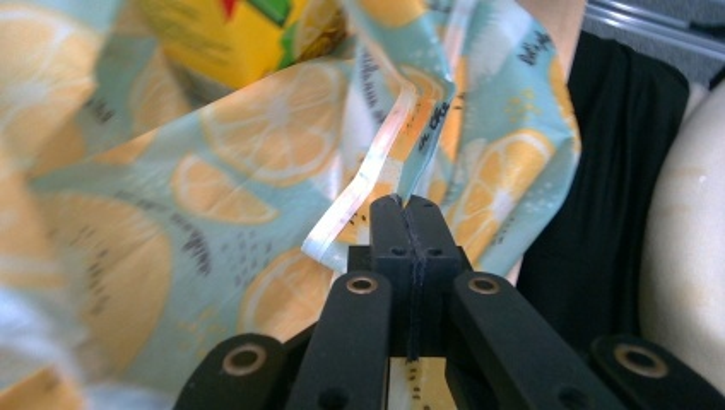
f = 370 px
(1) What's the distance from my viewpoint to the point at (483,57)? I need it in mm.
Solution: 135 millimetres.
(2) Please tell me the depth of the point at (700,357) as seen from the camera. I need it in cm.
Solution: 13.5 centimetres.
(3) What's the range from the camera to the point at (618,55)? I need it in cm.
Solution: 25.8 centimetres.
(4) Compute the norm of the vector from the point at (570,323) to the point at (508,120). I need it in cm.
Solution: 11.7 centimetres.
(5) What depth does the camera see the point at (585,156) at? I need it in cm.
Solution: 22.0 centimetres.
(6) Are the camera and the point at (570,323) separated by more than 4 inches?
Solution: Yes.
